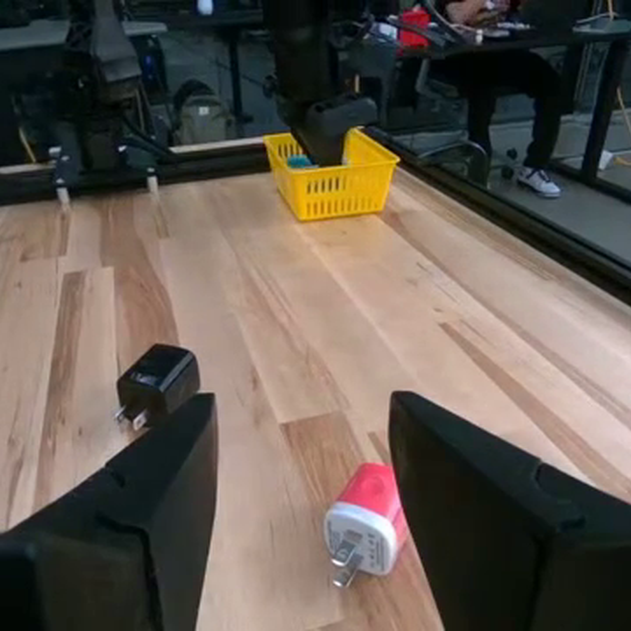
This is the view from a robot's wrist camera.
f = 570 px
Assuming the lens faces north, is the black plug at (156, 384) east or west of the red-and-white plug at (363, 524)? West.
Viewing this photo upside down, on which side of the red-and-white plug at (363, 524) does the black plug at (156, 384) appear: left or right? Right.
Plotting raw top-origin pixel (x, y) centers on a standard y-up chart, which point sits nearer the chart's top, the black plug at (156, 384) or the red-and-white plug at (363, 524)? The red-and-white plug.
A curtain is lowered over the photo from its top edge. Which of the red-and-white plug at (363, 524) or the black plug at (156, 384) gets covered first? The black plug.
